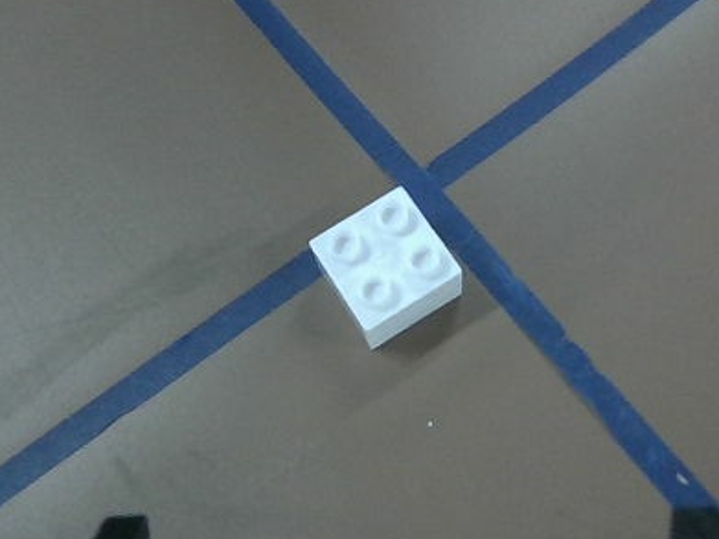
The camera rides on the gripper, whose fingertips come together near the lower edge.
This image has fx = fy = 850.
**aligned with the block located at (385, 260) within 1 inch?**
no

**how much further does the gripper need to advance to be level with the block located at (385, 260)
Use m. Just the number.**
0.082

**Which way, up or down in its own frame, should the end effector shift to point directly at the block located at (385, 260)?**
up

